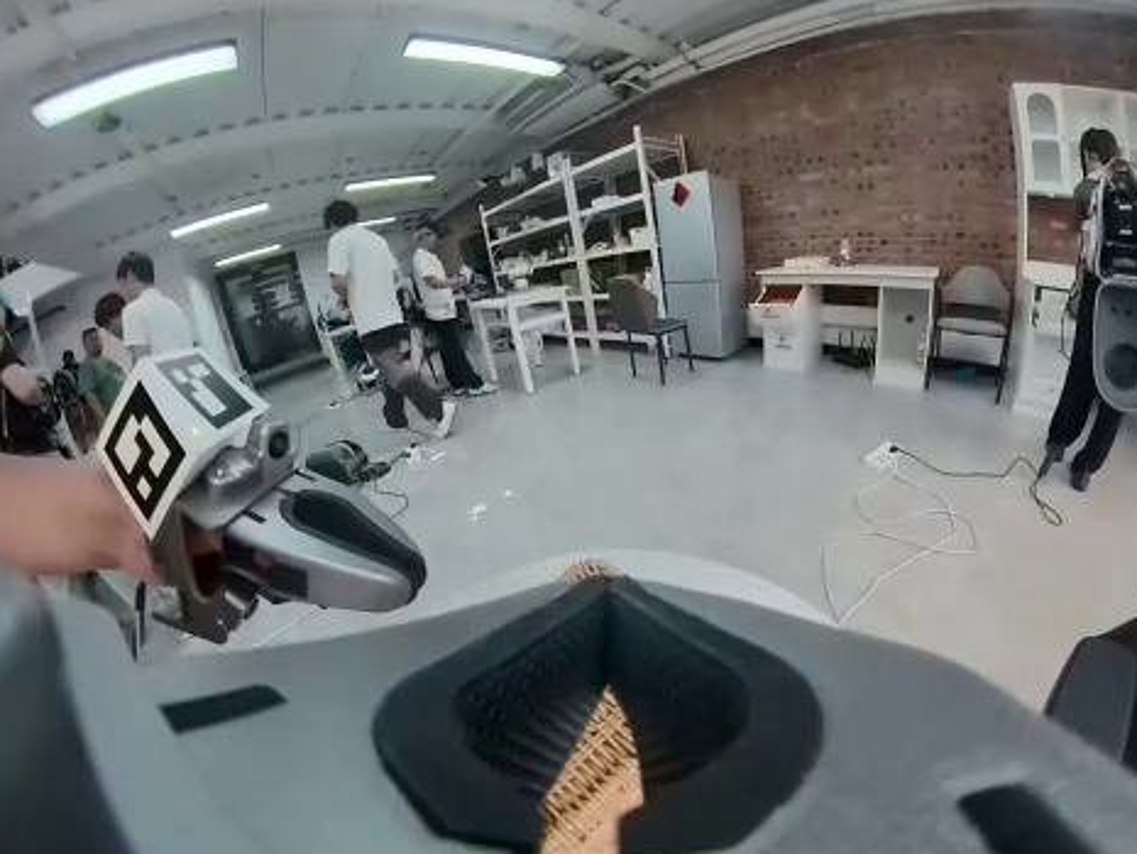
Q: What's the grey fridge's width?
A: 70 cm
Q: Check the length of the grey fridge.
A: 147 cm
